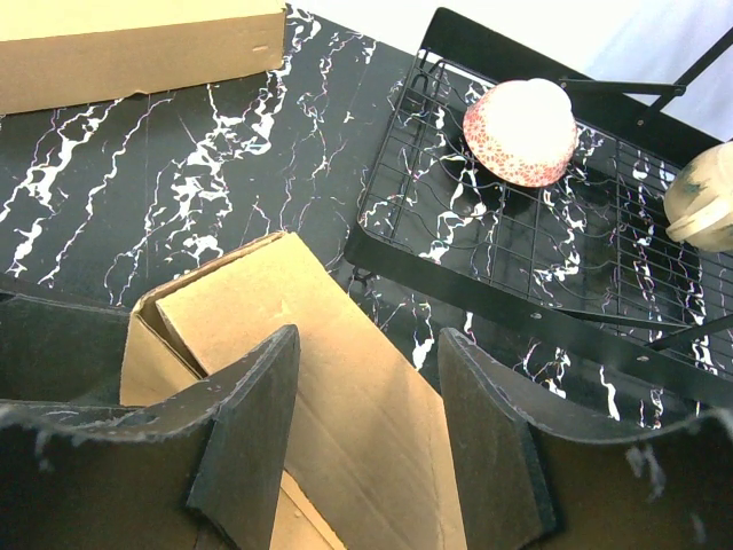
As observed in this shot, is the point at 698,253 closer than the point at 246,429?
No

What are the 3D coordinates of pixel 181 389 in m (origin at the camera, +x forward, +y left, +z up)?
(0.139, 0.059, -0.034)

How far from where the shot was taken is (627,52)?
48.5cm

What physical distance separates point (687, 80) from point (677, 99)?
0.107 m

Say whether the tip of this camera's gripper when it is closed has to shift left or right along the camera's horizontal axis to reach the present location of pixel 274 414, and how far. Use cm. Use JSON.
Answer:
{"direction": "left", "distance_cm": 2.3}

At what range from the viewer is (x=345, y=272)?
1.227 ft

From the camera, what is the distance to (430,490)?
158 millimetres

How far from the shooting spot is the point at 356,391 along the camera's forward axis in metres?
0.159

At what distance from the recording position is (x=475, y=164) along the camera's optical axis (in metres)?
0.467

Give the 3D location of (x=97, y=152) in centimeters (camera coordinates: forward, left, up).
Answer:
(36.0, 22.2, 10.3)

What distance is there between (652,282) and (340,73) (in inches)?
15.44

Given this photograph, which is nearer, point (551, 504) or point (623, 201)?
point (551, 504)

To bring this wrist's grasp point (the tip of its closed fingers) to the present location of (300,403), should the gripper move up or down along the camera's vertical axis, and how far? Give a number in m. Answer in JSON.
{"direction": "down", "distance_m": 0.022}

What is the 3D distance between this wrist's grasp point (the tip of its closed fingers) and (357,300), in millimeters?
217

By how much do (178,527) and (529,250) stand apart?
421mm

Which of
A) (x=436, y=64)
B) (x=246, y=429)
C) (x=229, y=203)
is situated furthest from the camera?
(x=436, y=64)

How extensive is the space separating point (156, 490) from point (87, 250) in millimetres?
329

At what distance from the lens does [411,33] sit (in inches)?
20.13

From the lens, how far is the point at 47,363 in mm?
167

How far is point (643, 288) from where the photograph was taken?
45.5 cm

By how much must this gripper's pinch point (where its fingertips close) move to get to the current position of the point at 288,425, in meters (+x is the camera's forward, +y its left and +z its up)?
(-0.016, 0.023, -0.024)

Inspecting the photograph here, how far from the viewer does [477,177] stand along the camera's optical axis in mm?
460

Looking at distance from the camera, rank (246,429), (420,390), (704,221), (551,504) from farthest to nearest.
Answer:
(704,221) > (420,390) > (246,429) > (551,504)

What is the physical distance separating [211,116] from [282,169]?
0.082 m

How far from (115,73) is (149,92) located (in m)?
0.032

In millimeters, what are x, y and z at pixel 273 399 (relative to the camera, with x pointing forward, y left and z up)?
(114, 25, -30)

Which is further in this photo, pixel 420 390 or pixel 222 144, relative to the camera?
pixel 222 144
